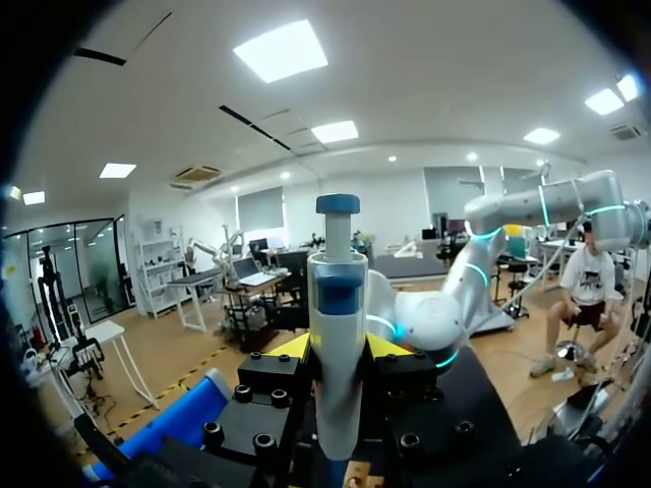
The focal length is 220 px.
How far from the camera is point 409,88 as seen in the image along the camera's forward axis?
5.553 feet

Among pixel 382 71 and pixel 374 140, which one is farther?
pixel 374 140

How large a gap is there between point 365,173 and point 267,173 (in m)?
2.374

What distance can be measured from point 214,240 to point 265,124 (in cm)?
397.2

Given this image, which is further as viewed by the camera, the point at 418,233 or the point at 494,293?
the point at 418,233

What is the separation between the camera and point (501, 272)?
11.749ft

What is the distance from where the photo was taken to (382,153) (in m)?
3.727

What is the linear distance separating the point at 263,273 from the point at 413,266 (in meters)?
1.622

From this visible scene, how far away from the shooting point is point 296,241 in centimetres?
564.7

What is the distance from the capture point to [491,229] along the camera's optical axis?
45.6 cm

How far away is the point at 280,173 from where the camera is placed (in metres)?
4.255

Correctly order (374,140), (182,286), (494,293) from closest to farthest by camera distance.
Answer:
(182,286), (494,293), (374,140)

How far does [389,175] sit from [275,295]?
3895mm

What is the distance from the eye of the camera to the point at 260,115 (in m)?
2.015

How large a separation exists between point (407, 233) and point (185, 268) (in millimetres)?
5301

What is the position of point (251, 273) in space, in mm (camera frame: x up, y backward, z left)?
(-219, -2298, 945)

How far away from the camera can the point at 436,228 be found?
4.806 meters

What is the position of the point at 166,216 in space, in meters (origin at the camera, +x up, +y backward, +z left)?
(0.868, -3.709, 3.815)

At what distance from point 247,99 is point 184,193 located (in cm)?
387.7

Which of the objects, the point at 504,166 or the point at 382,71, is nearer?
the point at 382,71

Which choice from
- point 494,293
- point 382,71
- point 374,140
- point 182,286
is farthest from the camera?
point 374,140

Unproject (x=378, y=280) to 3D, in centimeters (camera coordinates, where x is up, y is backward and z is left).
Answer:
(-4.3, -35.6, -7.2)

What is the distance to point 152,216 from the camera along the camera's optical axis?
333.1cm
